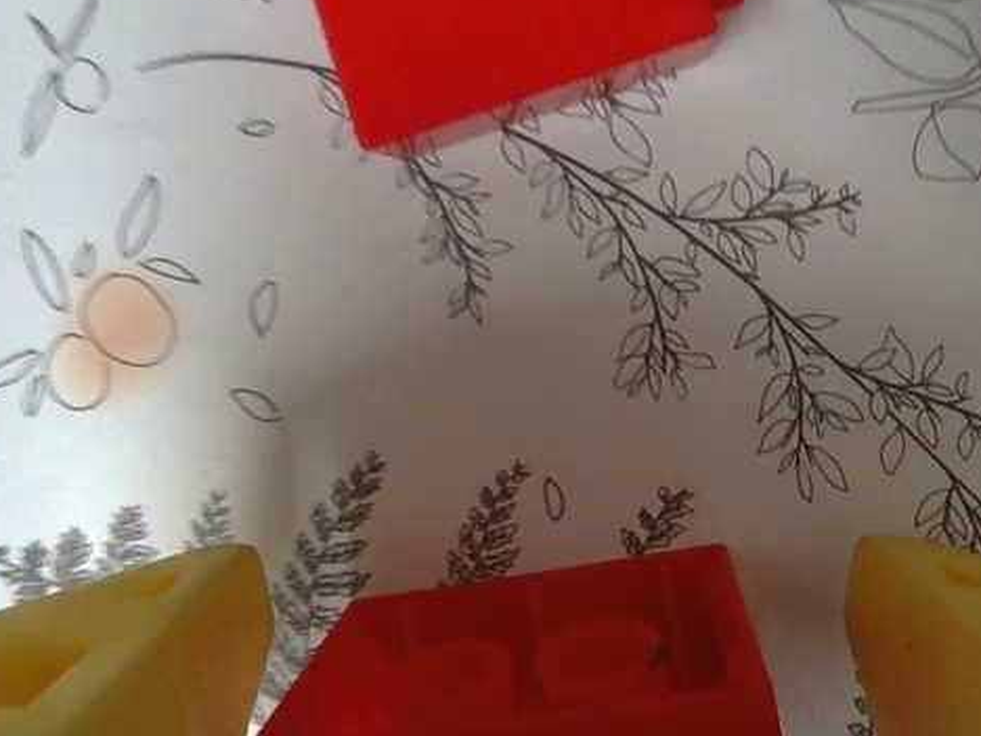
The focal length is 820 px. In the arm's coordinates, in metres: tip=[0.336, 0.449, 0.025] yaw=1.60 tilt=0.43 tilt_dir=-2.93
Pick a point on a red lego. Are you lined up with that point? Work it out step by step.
Red lego: pixel (611, 665)
Spot straight below the gripper: (559, 579)
Gap right in the picture: about 0.006 m
Gap up in the picture: about -0.002 m
Picture right, in the arm's axes = (cos(yaw), sin(yaw)) = (cos(1.60), sin(1.60)) = (-0.029, 1.000)
Picture up, in the arm's axes = (-sin(yaw), cos(yaw)) = (-1.000, -0.029)
Move = gap right * picture right + gap up * picture up = 0.006 * (-0.029, 1.000) + (-0.002) * (-1.000, -0.029) = (0.002, 0.006) m
New position = tip + move = (0.336, 0.449) + (0.002, 0.006) = (0.338, 0.455) m
Length of the move = sqrt(0.002^2 + 0.006^2) = 0.006 m
Lined up (within 0.02 m)? 0.006 < 0.02, so yes
